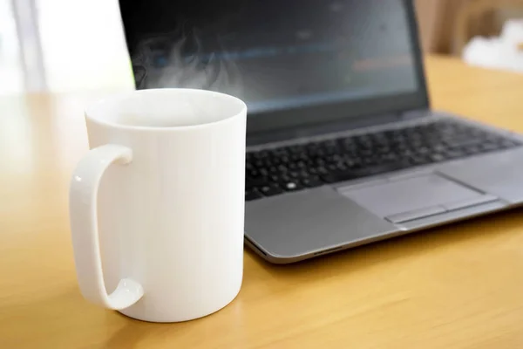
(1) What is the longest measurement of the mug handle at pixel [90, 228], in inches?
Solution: 2.9
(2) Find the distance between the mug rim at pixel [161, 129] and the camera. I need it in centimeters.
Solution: 38.5
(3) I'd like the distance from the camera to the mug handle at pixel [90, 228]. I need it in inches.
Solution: 14.8
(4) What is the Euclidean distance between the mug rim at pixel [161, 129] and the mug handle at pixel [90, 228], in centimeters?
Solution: 5.8
